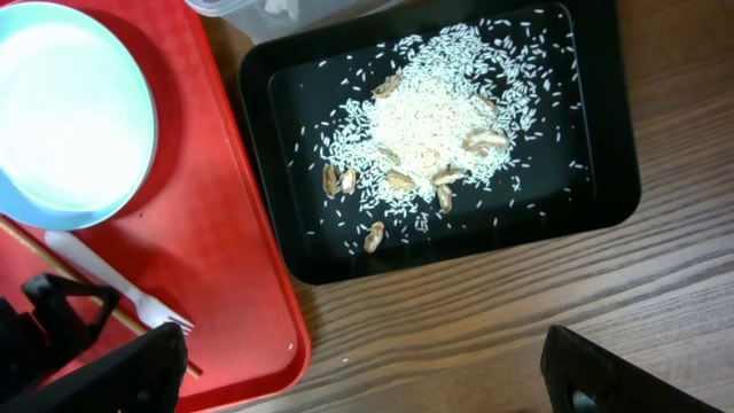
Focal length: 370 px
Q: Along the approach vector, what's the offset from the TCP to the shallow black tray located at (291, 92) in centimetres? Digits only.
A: 24.8
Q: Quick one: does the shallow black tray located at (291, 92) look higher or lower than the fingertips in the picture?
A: higher
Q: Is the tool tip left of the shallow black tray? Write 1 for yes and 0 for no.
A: 0
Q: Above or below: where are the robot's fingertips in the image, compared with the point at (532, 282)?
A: below
